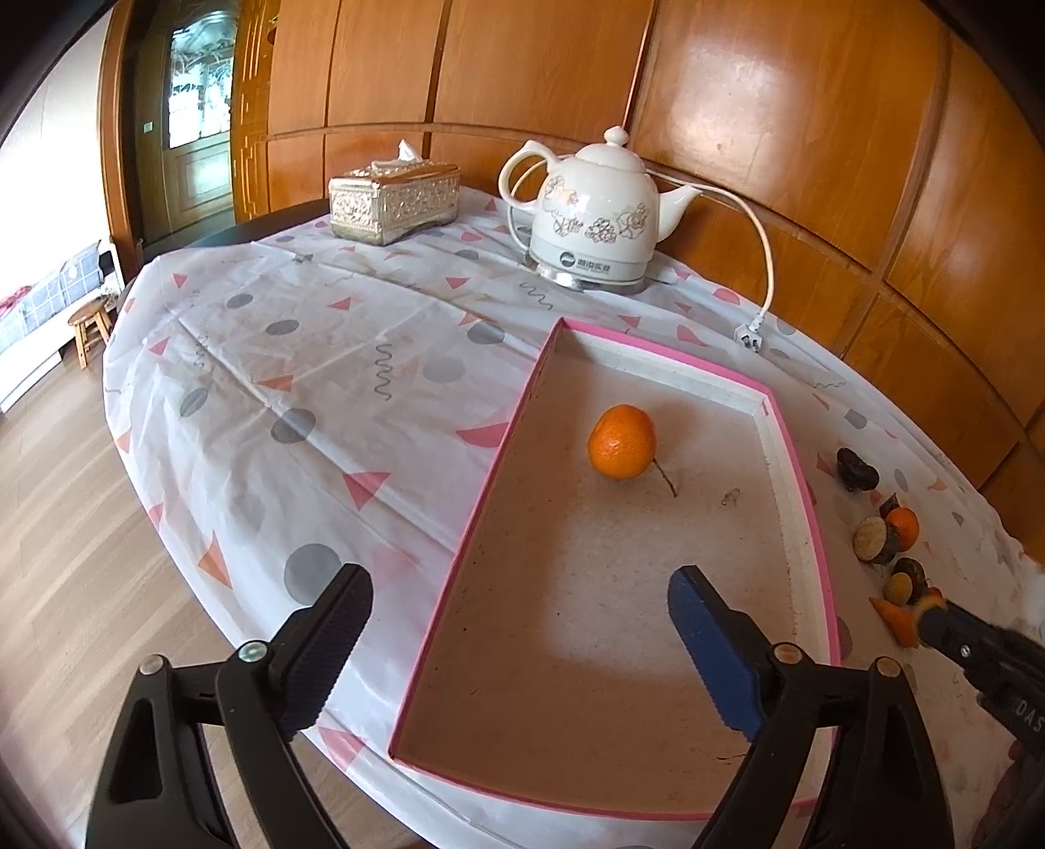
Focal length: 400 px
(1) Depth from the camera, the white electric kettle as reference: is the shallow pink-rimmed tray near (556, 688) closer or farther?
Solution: Closer
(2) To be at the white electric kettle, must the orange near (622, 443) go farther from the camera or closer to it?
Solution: Farther
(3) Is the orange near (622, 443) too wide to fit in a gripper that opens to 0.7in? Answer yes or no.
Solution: Yes
